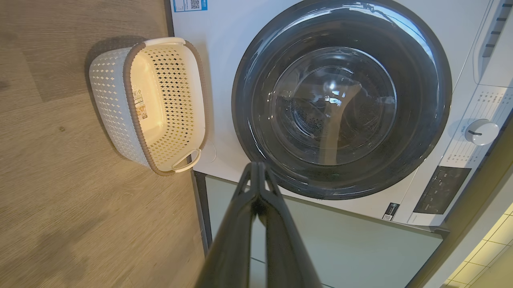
How far is the knob located at (x=478, y=131) from the washing machine located at (x=360, y=91)? (Unit: inches) Answer in JSON.
=> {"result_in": 10.6}
Quick check: width of the basket located at (x=146, y=83)? (Unit: inches) Answer in JSON.
=> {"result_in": 9.9}
What is the depth value of the basket located at (x=146, y=83)? (Unit: inches) Answer in JSON.
=> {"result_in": 22.0}
